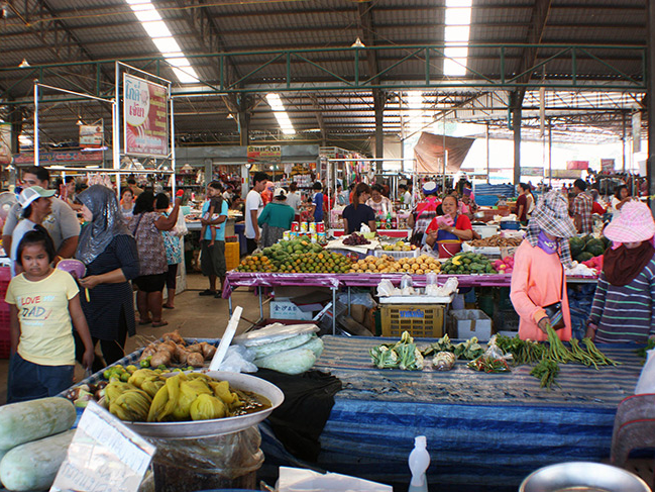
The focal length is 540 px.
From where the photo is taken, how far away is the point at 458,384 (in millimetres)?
2908

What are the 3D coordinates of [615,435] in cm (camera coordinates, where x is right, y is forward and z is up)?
(114, 216, -75)

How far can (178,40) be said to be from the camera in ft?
52.9

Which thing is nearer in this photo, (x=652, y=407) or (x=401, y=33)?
(x=652, y=407)

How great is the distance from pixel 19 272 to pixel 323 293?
320cm

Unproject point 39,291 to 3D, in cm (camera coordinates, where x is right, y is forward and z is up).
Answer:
(-164, 308, -26)

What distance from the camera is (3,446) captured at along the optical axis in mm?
1575

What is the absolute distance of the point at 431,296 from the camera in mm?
4784

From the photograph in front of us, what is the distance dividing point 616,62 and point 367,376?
16.8 meters

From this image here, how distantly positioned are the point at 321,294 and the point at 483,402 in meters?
3.69

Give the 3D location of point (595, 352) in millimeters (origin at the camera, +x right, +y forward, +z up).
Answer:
(1591, 3216, -628)

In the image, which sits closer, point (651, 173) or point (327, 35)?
point (651, 173)

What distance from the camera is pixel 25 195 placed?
4.04m

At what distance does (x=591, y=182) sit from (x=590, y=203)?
44.8 feet

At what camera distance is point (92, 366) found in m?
3.70

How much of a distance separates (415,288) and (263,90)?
9.54 metres

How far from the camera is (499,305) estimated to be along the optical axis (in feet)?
20.1

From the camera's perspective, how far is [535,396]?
2.73 metres

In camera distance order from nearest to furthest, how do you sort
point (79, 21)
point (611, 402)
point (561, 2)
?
1. point (611, 402)
2. point (561, 2)
3. point (79, 21)

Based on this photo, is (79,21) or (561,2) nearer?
(561,2)

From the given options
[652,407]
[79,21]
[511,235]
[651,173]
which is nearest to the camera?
[652,407]

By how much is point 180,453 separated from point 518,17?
15339 millimetres

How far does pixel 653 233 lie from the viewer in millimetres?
3541
